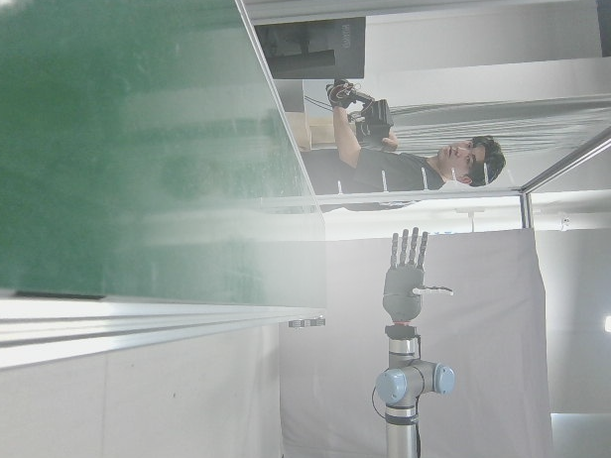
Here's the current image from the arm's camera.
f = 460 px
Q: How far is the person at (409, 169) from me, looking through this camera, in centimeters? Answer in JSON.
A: {"estimate_cm": 192.5}
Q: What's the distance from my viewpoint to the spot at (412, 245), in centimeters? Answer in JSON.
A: {"estimate_cm": 126.9}
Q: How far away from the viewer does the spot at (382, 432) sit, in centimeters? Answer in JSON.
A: {"estimate_cm": 157.9}
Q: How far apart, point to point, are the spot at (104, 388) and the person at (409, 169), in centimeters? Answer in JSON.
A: {"estimate_cm": 160.1}
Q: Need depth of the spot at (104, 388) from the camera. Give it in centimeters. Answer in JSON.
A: {"estimate_cm": 54.0}
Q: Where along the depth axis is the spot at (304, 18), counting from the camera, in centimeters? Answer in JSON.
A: {"estimate_cm": 59.9}
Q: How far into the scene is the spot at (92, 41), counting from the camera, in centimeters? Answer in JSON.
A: {"estimate_cm": 15.9}
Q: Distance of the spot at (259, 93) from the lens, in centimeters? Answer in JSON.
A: {"estimate_cm": 46.4}
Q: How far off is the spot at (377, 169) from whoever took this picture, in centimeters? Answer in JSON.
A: {"estimate_cm": 188.5}
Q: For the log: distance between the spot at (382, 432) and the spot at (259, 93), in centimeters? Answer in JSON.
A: {"estimate_cm": 143.3}
